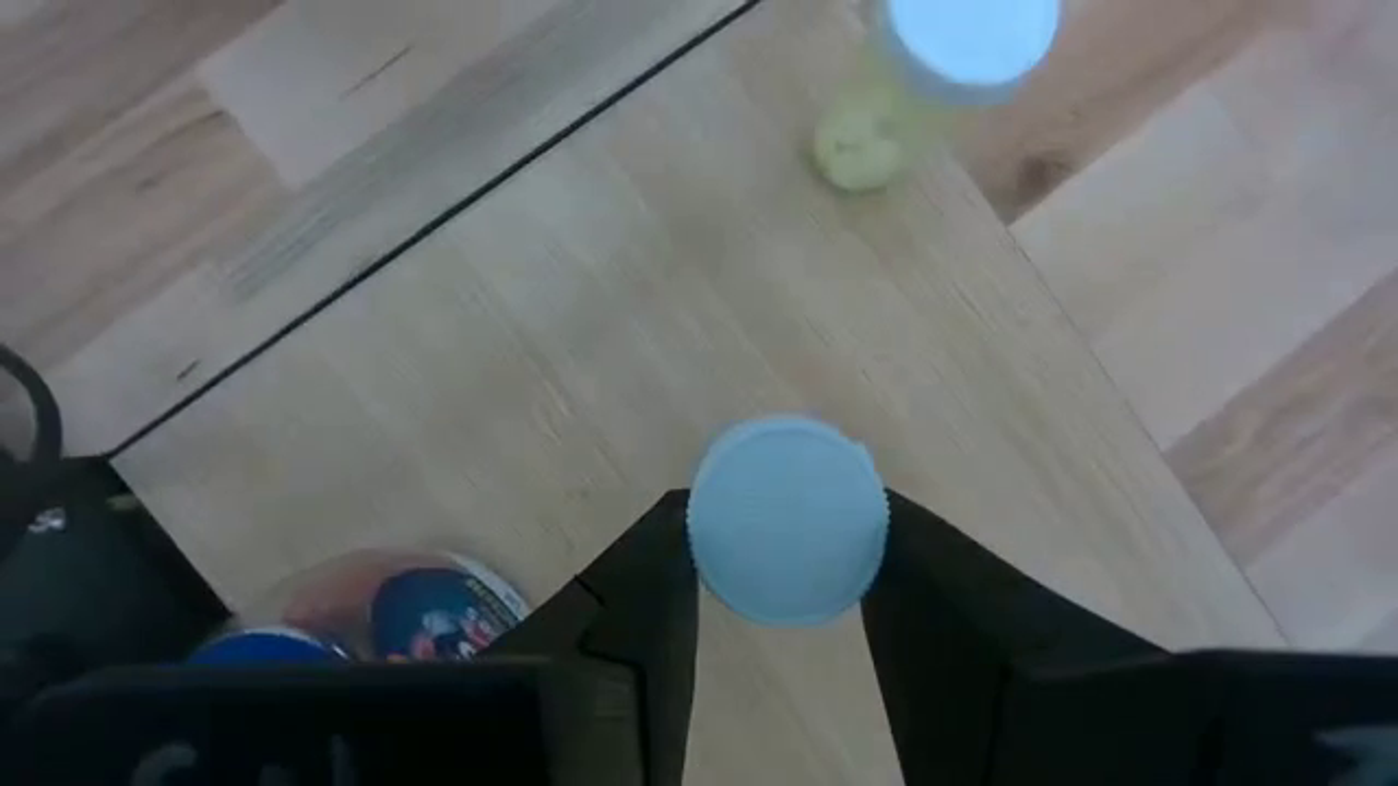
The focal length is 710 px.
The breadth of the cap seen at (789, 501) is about 2.6 cm.
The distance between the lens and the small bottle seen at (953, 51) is 10.3 cm.
